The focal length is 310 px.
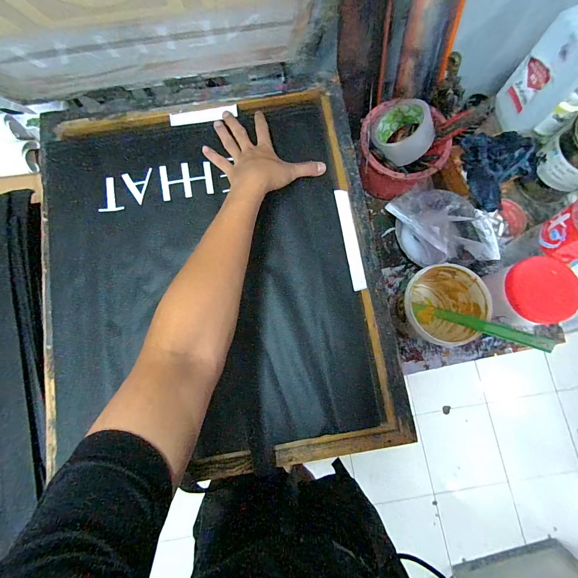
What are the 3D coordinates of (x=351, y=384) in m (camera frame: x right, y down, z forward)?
(0.089, 0.137, 0.441)

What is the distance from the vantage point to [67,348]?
1.478ft

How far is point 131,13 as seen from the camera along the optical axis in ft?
0.974

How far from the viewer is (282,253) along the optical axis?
461mm

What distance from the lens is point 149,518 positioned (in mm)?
202

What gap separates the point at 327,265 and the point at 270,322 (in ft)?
0.394

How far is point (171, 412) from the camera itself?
240 mm

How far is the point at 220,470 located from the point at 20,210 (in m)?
0.549

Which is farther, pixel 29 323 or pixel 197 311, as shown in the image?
pixel 29 323

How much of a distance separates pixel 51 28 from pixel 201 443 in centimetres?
49.4

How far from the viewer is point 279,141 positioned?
0.500 metres

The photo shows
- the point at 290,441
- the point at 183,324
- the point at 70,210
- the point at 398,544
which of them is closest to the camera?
the point at 183,324

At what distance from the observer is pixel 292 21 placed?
14.30 inches

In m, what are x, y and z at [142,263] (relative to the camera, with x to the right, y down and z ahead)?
(-0.225, -0.040, 0.474)

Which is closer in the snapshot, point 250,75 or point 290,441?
point 290,441

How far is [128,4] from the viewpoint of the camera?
0.930ft

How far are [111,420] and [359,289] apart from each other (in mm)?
344

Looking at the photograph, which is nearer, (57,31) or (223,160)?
(57,31)

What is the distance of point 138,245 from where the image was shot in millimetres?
478

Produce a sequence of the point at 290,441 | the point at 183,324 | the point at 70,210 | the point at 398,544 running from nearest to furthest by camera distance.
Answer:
1. the point at 183,324
2. the point at 290,441
3. the point at 70,210
4. the point at 398,544

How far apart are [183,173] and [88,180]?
149mm

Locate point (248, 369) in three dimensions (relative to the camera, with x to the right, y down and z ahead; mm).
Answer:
(-59, 117, 445)

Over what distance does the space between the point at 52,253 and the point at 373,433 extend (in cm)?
54.3
